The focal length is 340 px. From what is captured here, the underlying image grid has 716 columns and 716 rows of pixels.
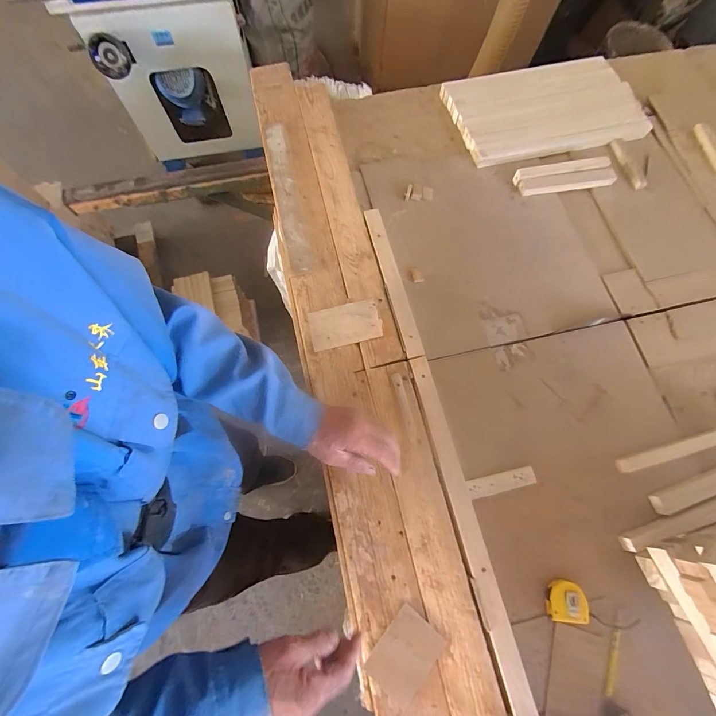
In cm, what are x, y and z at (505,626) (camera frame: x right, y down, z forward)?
(20.8, 38.0, 48.6)

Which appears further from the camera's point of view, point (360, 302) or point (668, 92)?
point (668, 92)

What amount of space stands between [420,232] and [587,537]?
2.108ft

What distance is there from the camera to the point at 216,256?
1648mm

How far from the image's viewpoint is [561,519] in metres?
0.582

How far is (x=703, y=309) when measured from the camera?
0.693 m

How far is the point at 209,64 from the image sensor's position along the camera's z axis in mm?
1221

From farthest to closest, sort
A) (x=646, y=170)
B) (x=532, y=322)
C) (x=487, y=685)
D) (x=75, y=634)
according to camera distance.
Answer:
(x=646, y=170) → (x=532, y=322) → (x=487, y=685) → (x=75, y=634)

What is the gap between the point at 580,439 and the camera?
0.618 meters

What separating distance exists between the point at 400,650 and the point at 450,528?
0.177 metres

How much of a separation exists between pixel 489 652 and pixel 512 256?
68.8cm

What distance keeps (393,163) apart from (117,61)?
3.415 feet

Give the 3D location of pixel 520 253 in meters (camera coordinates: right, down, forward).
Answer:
(0.345, -0.222, 0.731)

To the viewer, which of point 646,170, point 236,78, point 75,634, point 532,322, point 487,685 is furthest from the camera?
point 236,78

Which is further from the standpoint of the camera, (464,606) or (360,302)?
(360,302)

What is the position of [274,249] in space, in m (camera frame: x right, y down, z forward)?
(-0.200, -0.259, 0.823)

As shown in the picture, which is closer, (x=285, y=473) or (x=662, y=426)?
(x=662, y=426)

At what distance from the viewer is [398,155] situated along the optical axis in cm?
82.3

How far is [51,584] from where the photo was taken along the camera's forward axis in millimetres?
158

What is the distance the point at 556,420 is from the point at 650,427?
16.9cm

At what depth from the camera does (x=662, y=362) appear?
0.666 m

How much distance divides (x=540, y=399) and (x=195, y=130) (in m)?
1.610

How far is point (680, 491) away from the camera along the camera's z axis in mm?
571
